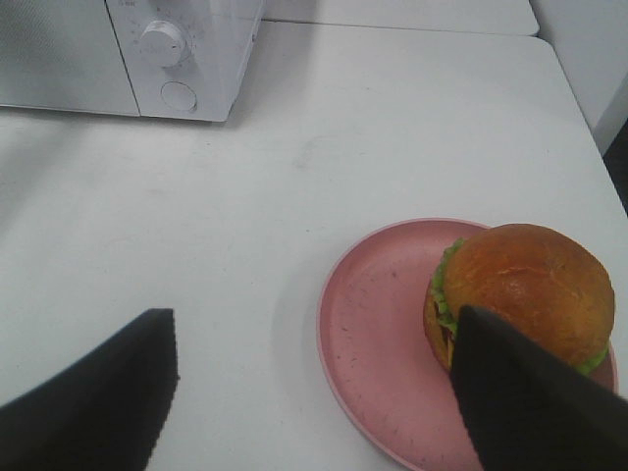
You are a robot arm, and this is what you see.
The spot at pixel (376, 19) or the spot at pixel (449, 332), which one's closer?
The spot at pixel (449, 332), by the look of it.
I need to know: is the spot at pixel (340, 217) over 30 inches from the camera? Write 1 for yes and 0 for no.
0
Compute the depth of the spot at pixel (247, 286) in camera coordinates. Roughly is fine.
Approximately 16 inches.
